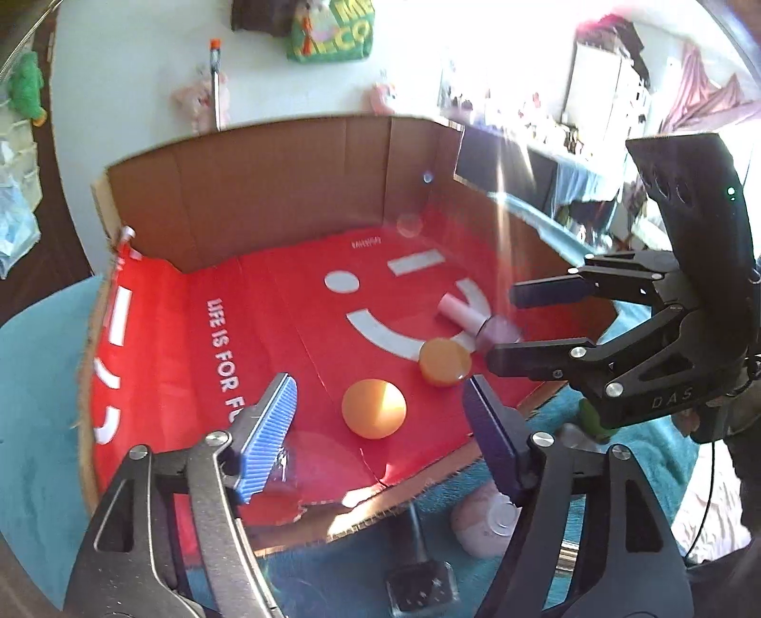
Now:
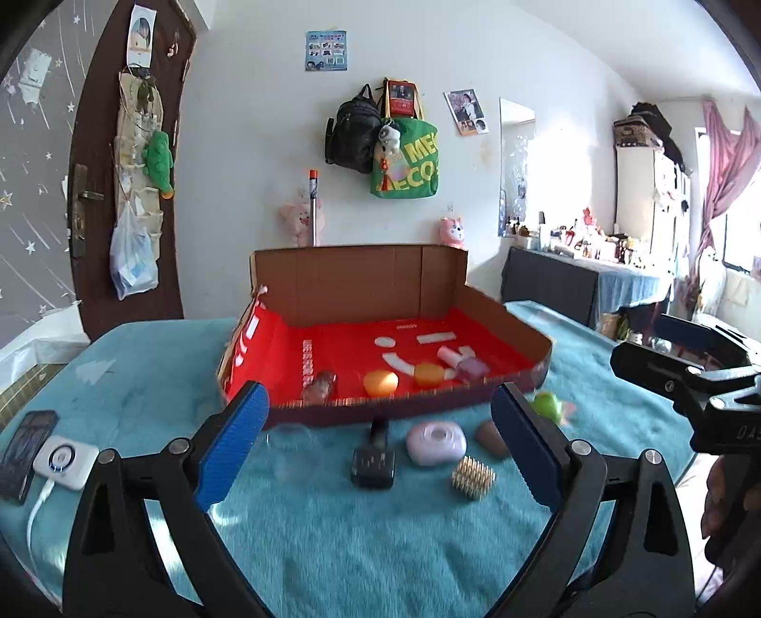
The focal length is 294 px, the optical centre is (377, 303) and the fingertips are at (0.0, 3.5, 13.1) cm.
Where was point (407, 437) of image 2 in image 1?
[453, 520]
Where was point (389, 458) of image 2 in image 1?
[446, 582]
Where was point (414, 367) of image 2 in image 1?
[415, 347]
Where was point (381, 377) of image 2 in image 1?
[374, 399]
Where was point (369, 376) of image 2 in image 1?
[351, 398]
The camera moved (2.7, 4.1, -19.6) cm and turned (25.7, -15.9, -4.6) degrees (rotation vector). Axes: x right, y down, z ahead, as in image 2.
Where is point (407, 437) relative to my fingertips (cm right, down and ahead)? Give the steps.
In image 1: (453, 520)
Lens distortion: too large to triangulate
Depth: about 23.5 cm
Right of the camera: about 2.6 cm
Down from the camera: about 11.6 cm
Offset = (right, down, depth) - fingertips = (2.6, 11.6, 23.5) - (0.0, 3.5, 13.1) = (2.6, 8.1, 10.4) cm
Would the fingertips close on that exact spot? no
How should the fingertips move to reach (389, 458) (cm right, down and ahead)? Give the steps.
In image 1: (446, 582)
Lens distortion: too large to triangulate
Depth: about 20.9 cm
Right of the camera: about 1.0 cm
Down from the camera: about 12.3 cm
Offset = (right, down, depth) - fingertips = (1.0, 12.3, 20.9) - (0.0, 3.5, 13.1) = (1.0, 8.8, 7.8) cm
Would the fingertips close on that exact spot? no
